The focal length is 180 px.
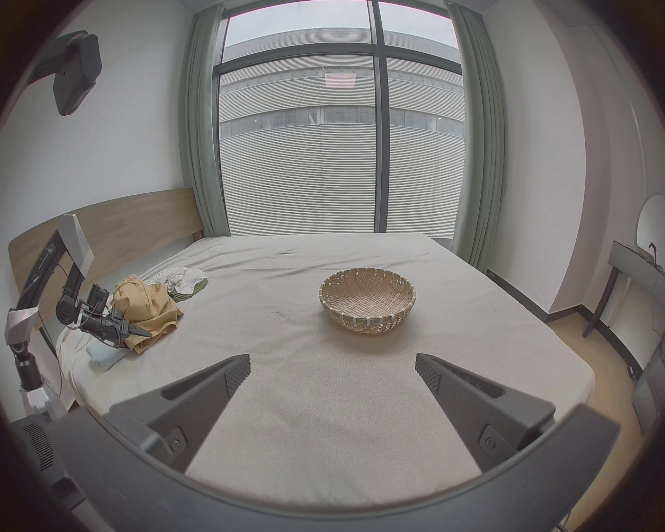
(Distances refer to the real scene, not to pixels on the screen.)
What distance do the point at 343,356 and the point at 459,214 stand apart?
4.918ft

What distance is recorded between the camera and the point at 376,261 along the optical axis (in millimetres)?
869

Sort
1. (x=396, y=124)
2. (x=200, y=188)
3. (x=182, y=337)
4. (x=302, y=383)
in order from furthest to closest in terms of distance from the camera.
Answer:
(x=200, y=188), (x=396, y=124), (x=182, y=337), (x=302, y=383)

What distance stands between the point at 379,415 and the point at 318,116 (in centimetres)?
173.6

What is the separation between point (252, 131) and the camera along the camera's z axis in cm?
120.6

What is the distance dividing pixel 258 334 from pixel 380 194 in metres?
1.289

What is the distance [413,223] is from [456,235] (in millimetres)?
393

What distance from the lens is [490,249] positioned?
50.00 inches

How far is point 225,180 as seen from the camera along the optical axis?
4.448 feet

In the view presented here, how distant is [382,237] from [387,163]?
57.9 centimetres

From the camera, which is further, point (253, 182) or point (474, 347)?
point (253, 182)

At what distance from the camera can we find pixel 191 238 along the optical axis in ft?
4.435

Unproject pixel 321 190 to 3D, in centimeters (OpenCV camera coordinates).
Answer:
(-8.6, -63.1, 141.2)

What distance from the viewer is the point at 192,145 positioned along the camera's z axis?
1060mm

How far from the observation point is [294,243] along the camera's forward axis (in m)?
1.183

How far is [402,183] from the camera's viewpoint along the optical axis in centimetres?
128.0

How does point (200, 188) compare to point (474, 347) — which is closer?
point (474, 347)

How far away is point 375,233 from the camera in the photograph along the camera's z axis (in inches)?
55.14

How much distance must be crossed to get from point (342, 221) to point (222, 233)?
1080mm

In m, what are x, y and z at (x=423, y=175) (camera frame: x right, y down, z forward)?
(0.729, -0.729, 1.241)

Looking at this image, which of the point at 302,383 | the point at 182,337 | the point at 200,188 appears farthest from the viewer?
the point at 200,188

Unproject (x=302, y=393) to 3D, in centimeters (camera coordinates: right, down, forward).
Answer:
(-5.7, 24.4, 30.0)
